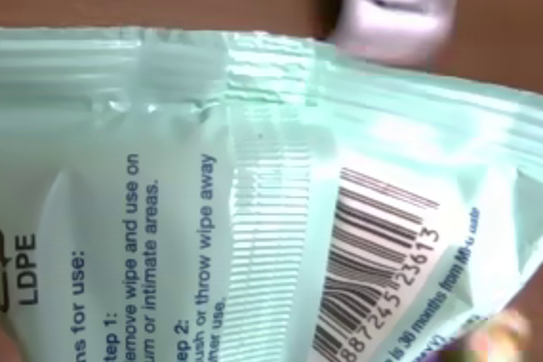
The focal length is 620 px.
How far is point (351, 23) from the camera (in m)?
0.54
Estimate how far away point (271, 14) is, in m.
0.57
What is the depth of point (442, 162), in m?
0.09
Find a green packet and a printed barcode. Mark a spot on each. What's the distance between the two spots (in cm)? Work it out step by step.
Green packet: pixel (241, 210), depth ≈ 7.3 cm
Printed barcode: pixel (380, 221), depth ≈ 8.0 cm
Difference across the image ≈ 1.9 cm
Depth difference = 8.0 - 7.3 = 0.7 cm
Straight-line distance = √(difference across the image² + depth difference²) = √(1.9² + 0.7²) = 2.0 cm
